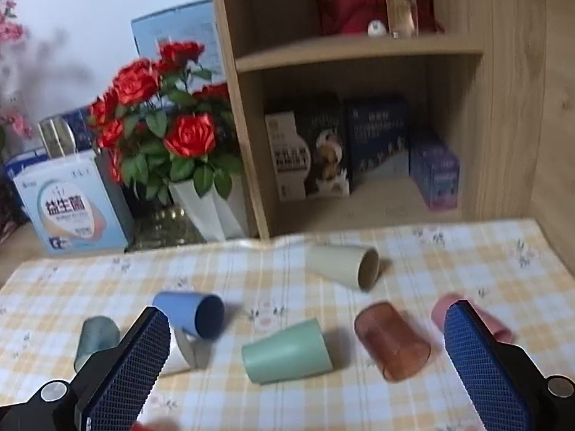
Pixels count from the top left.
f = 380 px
> Before I do anything, I need to know how wide the brown cup @ 397,348 is. (Unit: mm)
around 60 mm
